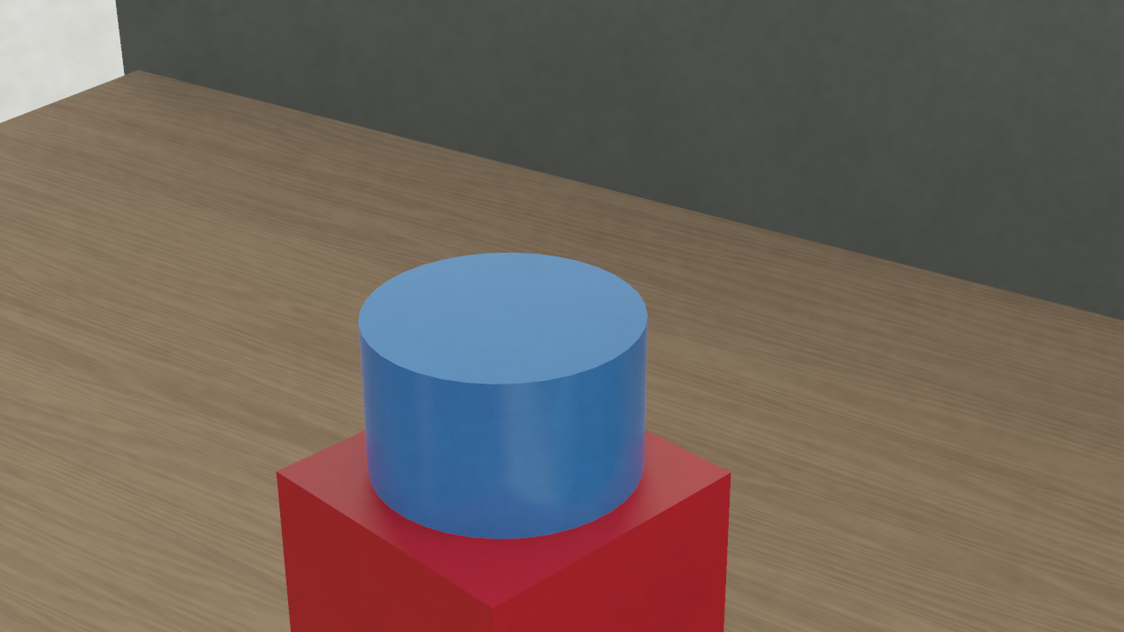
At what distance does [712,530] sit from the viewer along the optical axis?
0.26m

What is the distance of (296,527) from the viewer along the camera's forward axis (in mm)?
264

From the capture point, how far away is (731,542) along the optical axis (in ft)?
1.95

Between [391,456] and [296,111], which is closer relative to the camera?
[391,456]

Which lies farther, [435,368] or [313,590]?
[313,590]

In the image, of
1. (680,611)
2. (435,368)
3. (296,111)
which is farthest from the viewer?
(296,111)

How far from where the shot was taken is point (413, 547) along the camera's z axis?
0.803 ft

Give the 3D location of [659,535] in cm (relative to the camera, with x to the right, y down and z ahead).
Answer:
(1.4, 3.1, 25.4)

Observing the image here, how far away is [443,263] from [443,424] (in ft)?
0.12

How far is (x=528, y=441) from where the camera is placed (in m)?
0.24

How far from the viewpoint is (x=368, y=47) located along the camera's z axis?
912 mm

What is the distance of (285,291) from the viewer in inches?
30.03

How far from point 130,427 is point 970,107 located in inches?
14.15

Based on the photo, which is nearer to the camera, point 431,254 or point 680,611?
point 680,611

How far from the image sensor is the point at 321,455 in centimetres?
26.6

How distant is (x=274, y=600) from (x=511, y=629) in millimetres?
344

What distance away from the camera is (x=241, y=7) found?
951 mm

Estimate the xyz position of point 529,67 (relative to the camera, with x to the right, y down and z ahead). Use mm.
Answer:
(-16, -119, 858)

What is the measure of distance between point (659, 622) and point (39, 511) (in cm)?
40.2

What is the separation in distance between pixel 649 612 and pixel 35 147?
723 mm

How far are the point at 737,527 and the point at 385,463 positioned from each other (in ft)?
1.20

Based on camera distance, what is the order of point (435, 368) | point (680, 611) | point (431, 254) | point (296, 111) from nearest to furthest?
point (435, 368) → point (680, 611) → point (431, 254) → point (296, 111)

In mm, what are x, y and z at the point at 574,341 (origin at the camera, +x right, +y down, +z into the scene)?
(2, 4, 246)
